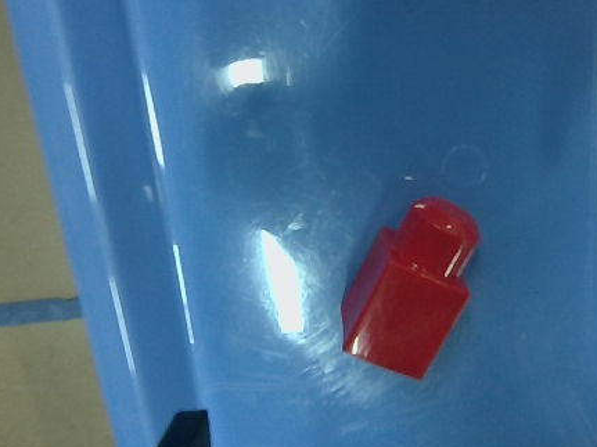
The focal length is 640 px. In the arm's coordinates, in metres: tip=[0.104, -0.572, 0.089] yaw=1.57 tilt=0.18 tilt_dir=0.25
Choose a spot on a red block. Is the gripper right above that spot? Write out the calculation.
Red block: pixel (403, 305)
Going straight down, the gripper lands at: (385, 320)
Error right in the picture ≈ 0.006 m
Error up in the picture ≈ 0.006 m
Picture right, in the arm's axes = (cos(yaw), sin(yaw)) = (cos(1.57), sin(1.57)) = (0.001, 1.000)
Picture up, in the arm's axes = (-sin(yaw), cos(yaw)) = (-1.000, 0.001)
Move = error right × picture right + error up × picture up = 0.006 × (0.001, 1.000) + 0.006 × (-1.000, 0.001) = (-0.006, 0.006) m
Target = tip + move = (0.104, -0.572) + (-0.006, 0.006) = (0.098, -0.566) m
Distance to move = √((-0.006)² + 0.006²) = 0.008 m
Lined up (within 0.02 m)? 0.008 < 0.02, so yes
